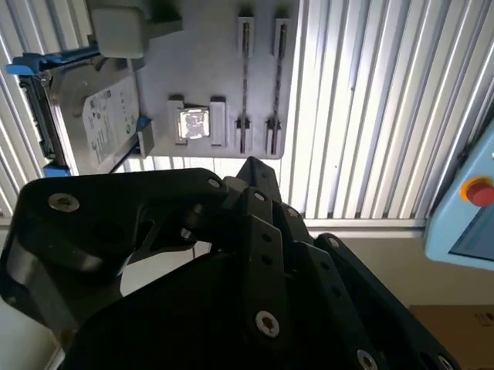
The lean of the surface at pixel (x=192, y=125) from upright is 79°.
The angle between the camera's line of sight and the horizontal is 59°.
